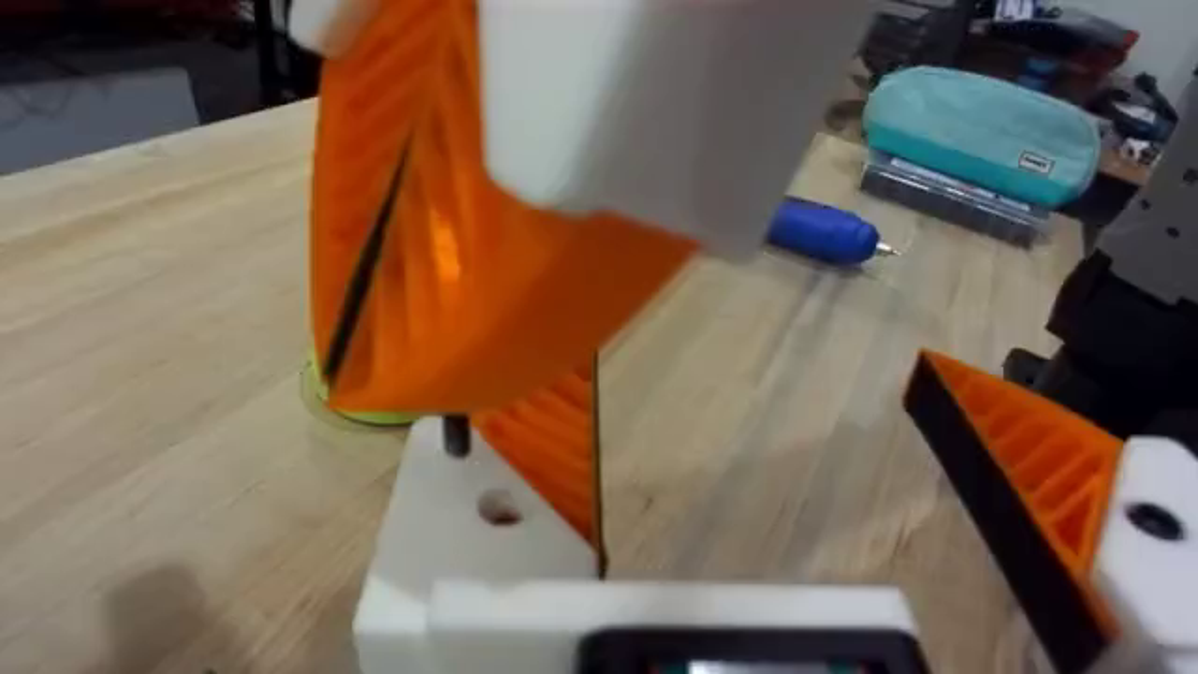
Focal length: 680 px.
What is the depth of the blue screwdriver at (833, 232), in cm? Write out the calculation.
Real size ≈ 4.7 cm
Endpoints: (824, 261), (841, 210)
Size in pixels = sqrt((841 - 824)^2 + (261 - 210)^2) = 54 px
Depth = focal length * real size / size in pixels = 680 * 4.7 / 54 = 59.2 cm
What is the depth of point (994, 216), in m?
0.715
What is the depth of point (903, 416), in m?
0.461
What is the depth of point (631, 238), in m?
0.087
